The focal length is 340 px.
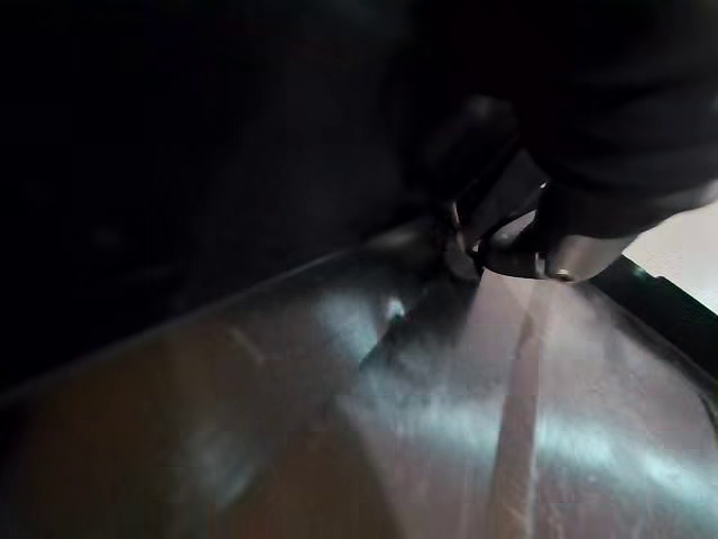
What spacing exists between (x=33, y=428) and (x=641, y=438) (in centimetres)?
16.6

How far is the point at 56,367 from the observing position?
87 millimetres

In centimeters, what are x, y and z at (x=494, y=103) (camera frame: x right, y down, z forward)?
(3.2, -4.4, 8.5)

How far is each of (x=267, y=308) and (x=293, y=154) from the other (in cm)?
3.9

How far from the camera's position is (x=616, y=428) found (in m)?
0.101

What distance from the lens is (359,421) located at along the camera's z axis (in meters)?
0.079

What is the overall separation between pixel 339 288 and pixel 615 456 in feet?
0.292

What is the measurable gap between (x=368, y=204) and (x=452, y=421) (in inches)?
2.53

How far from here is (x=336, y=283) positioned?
0.304ft

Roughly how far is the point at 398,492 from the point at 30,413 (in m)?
0.090

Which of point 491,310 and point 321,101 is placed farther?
point 491,310

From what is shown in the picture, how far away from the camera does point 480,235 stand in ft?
0.343

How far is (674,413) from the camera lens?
0.129 meters

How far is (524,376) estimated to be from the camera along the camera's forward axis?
95 millimetres

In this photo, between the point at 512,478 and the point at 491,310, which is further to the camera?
the point at 491,310

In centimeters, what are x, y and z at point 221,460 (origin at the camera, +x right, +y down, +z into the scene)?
(-2.5, 3.0, 5.7)

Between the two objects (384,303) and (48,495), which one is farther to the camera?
(384,303)

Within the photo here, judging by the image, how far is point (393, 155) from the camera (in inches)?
3.79

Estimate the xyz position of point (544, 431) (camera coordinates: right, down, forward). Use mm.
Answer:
(45, 38, 86)

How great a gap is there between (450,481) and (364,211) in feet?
0.242

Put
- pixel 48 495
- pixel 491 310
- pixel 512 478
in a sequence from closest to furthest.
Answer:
pixel 48 495 < pixel 512 478 < pixel 491 310

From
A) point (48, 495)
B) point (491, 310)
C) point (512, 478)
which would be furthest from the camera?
point (491, 310)

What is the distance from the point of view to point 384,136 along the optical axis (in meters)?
0.085
